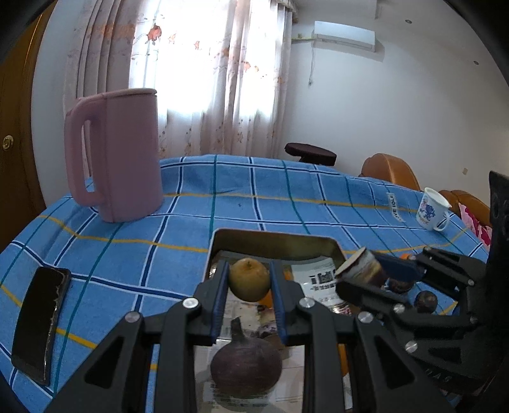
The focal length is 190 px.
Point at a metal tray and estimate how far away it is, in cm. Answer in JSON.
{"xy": [273, 242], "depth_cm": 23.1}
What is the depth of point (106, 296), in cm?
15.5
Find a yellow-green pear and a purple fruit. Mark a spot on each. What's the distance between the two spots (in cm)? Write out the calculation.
Yellow-green pear: at (248, 279), depth ≈ 10.4 cm
Purple fruit: at (246, 368), depth ≈ 9.2 cm
Gap across the image ≈ 5.8 cm
Depth gap = 10.4 - 9.2 = 1.2 cm
Straight-line distance = sqrt(gap across the image^2 + depth gap^2) = sqrt(5.8^2 + 1.2^2) = 5.9 cm
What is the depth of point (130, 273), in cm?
19.0
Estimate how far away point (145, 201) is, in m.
0.296
